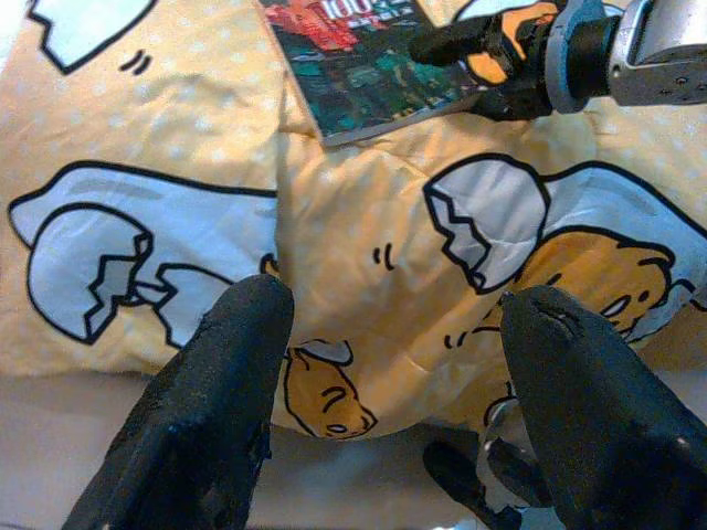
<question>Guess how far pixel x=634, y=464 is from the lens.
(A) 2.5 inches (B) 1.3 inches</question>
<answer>(A) 2.5 inches</answer>
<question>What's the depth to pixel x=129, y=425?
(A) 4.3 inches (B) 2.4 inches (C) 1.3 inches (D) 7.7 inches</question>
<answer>(B) 2.4 inches</answer>
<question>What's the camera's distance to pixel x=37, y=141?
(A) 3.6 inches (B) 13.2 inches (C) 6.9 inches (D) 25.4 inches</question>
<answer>(B) 13.2 inches</answer>
